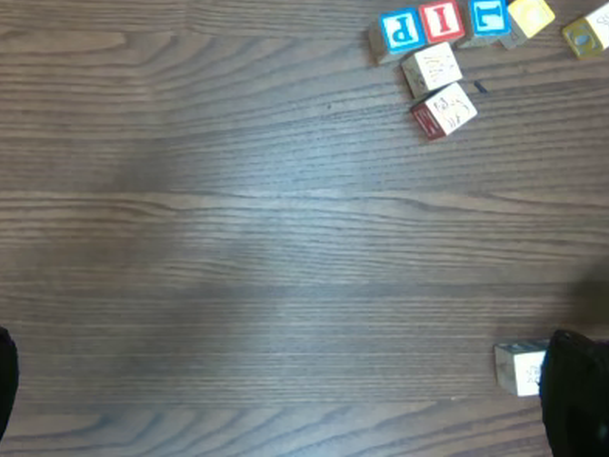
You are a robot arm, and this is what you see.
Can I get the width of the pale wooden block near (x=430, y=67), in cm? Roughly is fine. roughly 4 cm
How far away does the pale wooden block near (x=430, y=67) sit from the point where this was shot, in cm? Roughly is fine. roughly 38 cm
